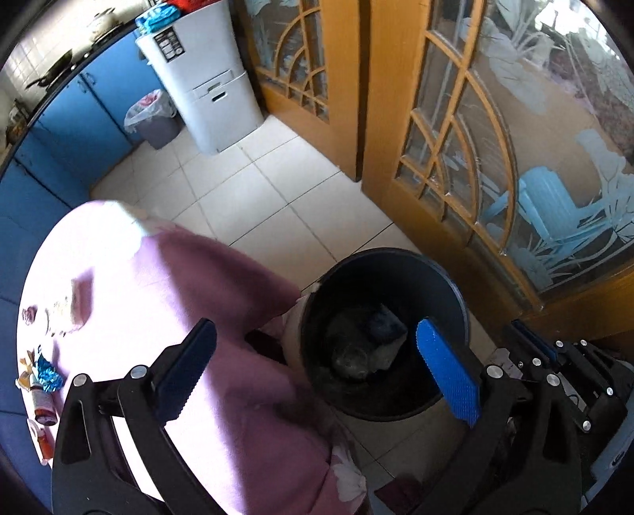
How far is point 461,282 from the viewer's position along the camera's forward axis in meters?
0.639

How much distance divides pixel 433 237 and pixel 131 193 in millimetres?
1430

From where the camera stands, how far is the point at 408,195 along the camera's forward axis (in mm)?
636

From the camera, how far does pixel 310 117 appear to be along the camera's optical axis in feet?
2.616

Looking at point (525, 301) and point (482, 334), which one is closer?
point (525, 301)

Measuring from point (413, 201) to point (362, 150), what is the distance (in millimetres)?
237

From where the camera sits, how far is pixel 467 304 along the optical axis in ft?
2.176

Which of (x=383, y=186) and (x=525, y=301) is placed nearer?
(x=525, y=301)

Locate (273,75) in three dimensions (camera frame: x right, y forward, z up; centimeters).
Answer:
(-17.3, 77.2, 72.0)

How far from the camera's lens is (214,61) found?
65.4 cm

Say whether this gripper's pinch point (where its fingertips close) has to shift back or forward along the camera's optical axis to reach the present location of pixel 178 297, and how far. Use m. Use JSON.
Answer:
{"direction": "forward", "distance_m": 0.029}

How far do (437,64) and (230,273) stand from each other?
1.651ft

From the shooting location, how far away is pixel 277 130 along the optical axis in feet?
3.402

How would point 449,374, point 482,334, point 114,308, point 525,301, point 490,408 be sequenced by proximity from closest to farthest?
1. point 490,408
2. point 449,374
3. point 114,308
4. point 525,301
5. point 482,334

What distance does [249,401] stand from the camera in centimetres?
17.8

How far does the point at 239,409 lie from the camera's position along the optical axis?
0.151 metres

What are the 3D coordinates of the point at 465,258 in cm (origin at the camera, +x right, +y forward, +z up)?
(39.6, 56.7, -0.9)

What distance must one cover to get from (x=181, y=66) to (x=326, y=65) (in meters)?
0.547

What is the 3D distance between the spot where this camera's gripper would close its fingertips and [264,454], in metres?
0.128

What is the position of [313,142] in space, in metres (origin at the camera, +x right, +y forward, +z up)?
(-0.015, 0.934, 0.464)

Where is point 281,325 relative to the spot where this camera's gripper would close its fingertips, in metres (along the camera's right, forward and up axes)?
(-0.100, 0.542, -0.163)

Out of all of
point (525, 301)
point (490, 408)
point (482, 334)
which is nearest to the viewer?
point (490, 408)

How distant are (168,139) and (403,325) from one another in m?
1.470

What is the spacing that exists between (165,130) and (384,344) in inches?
57.28

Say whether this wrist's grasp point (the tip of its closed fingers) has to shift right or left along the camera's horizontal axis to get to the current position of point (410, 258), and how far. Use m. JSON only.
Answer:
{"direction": "right", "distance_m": 0.119}

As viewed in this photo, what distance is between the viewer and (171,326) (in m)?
0.151

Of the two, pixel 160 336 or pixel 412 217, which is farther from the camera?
pixel 412 217
